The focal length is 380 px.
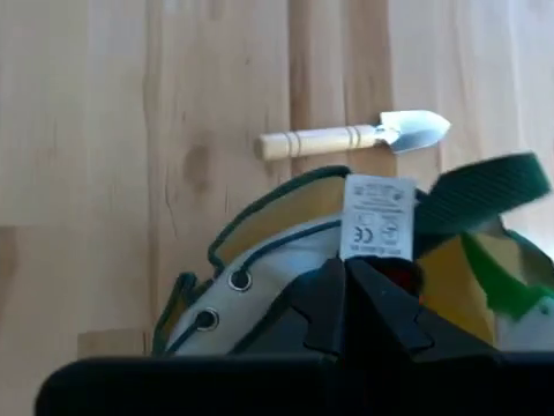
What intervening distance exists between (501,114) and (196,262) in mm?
297

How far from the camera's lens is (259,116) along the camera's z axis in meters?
0.272

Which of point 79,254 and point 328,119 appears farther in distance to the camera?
point 328,119

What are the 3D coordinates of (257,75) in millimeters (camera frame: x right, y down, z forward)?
(-13, -96, 275)

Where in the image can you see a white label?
(377,217)

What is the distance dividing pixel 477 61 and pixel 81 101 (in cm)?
32.3

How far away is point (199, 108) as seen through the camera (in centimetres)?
26.2

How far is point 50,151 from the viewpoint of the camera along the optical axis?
0.784 feet

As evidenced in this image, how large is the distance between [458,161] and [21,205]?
12.51 inches

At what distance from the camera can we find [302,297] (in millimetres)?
78

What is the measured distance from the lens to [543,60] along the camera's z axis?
345 mm

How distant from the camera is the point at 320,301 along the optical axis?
76 millimetres

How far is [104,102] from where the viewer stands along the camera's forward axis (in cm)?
24.9

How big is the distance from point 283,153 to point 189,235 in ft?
0.268

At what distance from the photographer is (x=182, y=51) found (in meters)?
0.264

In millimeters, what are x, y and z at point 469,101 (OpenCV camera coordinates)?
(173, -96, 318)

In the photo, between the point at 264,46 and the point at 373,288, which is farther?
the point at 264,46

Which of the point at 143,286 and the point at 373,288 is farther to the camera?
the point at 143,286
